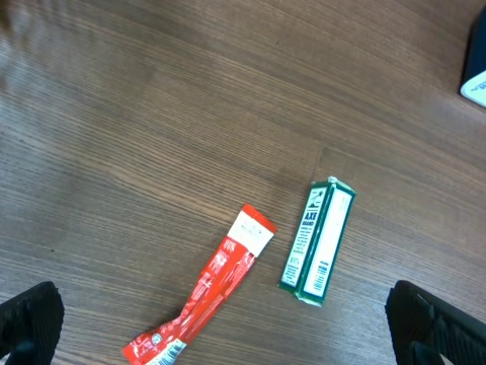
The red packet lies ahead of the gripper tips, along the gripper axis, by 0.090 meters.
To line the gripper up with the narrow green box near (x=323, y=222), it needs to move 0.077 meters right.
The left/right gap between the gripper fingers and the red packet measures 0.051 meters left.
